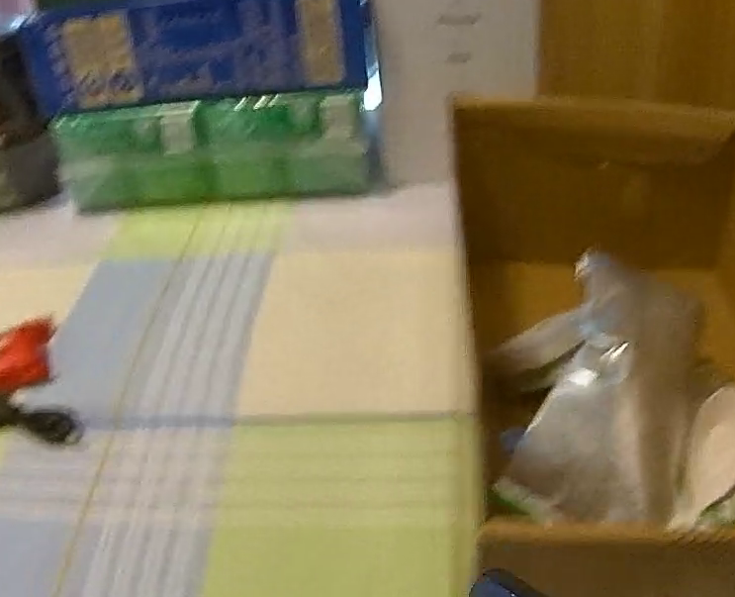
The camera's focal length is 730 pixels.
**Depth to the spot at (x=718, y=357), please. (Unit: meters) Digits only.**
0.457

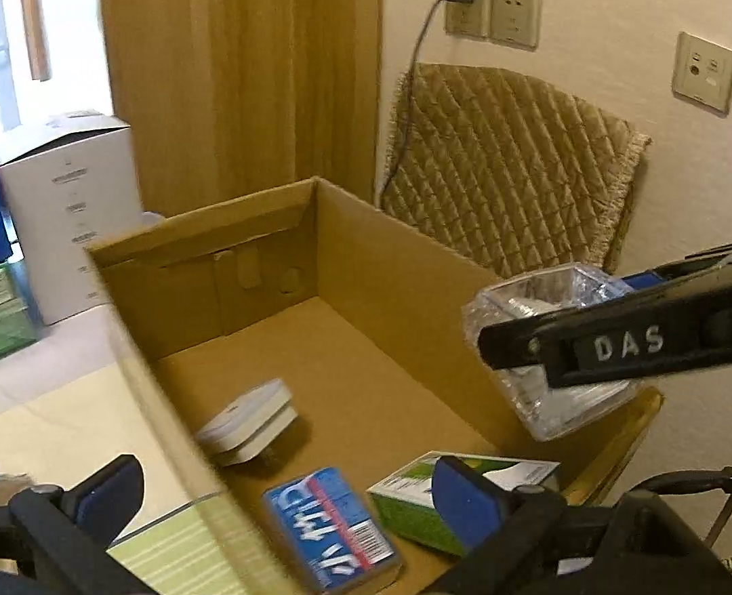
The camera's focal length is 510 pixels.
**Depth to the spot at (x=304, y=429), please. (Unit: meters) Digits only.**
0.375

